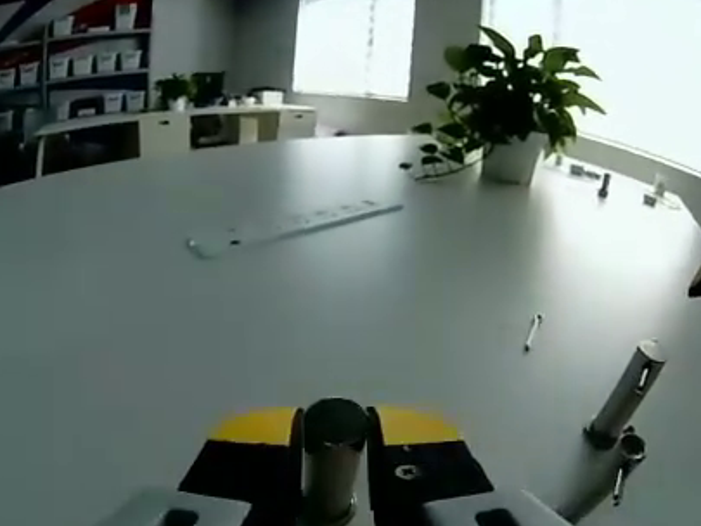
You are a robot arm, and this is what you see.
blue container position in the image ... not in frame
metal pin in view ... true
